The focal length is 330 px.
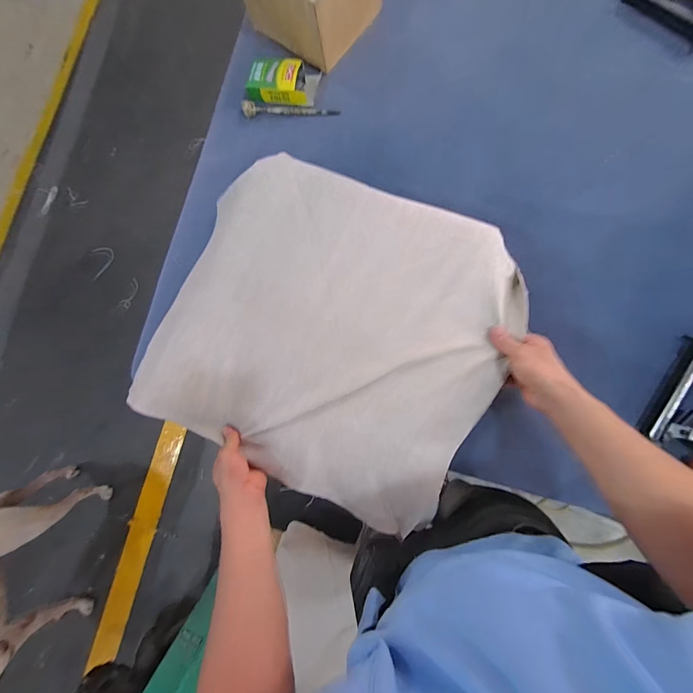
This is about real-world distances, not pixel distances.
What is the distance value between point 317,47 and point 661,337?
80.8 centimetres

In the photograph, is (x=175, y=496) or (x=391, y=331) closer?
(x=391, y=331)

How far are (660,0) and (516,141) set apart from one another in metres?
0.35

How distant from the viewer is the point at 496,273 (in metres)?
0.53

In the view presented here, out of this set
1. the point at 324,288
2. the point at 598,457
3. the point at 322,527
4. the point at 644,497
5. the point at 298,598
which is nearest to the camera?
the point at 644,497

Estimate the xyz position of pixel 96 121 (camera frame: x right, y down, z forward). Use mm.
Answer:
(-1201, -1083, 1564)

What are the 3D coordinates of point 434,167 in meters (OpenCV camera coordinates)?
(0.176, -0.358, 0.660)

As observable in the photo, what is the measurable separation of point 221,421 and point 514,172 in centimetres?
71.4

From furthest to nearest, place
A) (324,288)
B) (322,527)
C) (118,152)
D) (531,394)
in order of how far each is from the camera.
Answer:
(118,152) > (322,527) > (324,288) > (531,394)

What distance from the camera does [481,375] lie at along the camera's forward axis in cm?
51.3

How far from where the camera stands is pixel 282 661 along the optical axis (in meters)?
0.38

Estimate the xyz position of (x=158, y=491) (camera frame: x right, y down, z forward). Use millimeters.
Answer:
(-795, 614, 1400)

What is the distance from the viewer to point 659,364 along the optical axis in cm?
54.0

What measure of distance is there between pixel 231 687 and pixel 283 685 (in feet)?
0.19

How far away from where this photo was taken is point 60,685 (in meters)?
1.39

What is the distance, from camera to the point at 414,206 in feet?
1.83

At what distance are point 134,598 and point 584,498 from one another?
1.73 metres

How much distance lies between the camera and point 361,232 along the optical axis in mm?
558

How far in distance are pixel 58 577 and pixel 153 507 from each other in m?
0.41

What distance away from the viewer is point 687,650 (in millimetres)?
175

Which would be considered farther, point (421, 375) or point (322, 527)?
point (322, 527)

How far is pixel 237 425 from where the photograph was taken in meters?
0.58

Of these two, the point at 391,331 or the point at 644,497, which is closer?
the point at 644,497
